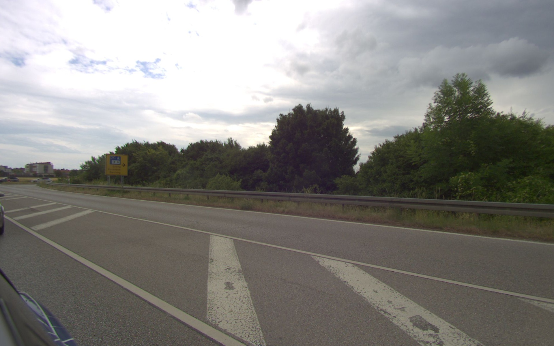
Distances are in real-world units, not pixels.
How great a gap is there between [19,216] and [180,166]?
958 inches

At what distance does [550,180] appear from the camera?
8953 mm

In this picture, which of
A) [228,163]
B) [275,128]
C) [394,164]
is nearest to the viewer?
[394,164]

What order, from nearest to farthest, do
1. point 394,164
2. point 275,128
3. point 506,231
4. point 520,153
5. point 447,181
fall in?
point 506,231 → point 520,153 → point 447,181 → point 394,164 → point 275,128

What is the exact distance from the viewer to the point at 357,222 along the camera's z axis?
887 cm

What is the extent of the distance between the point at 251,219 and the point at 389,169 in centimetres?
739

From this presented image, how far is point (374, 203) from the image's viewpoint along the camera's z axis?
9.29 meters

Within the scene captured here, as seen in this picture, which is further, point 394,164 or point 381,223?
point 394,164

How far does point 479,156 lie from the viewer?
1017cm

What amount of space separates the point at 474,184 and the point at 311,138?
579 inches

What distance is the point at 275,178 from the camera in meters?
25.2

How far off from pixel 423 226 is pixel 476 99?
250 inches

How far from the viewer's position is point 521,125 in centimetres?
970

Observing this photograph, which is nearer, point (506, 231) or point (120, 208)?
point (506, 231)

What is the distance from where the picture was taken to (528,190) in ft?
28.9

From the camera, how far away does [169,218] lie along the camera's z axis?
32.9 ft

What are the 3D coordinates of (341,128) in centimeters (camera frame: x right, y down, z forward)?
(568, -349, 2376)

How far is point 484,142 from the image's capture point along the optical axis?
384 inches

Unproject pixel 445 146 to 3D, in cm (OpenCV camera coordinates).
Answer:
(633, -91, 1052)

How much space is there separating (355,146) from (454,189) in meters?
12.7

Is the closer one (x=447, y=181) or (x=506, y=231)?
(x=506, y=231)

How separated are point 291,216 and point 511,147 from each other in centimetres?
838

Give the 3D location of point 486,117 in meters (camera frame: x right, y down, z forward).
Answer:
(7.91, -1.95, 10.63)
